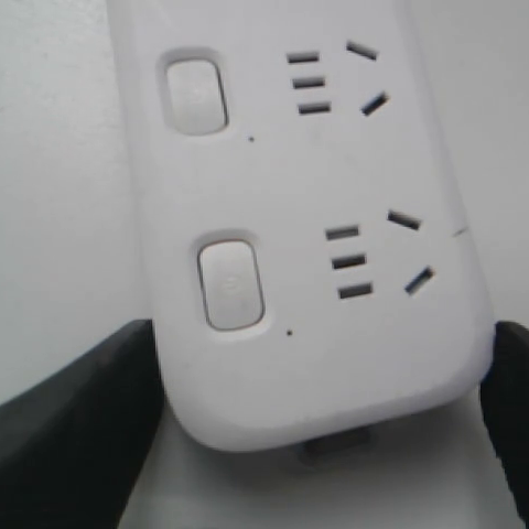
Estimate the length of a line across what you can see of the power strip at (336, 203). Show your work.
Actual span ≈ 6.0 cm
Edges: (150, 230), (456, 187)
Span in the image = √((456 − 150)² + (230 − 187)²) = 309 px
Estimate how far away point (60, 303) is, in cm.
12.4
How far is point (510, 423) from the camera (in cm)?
8.0
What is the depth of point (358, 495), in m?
0.123
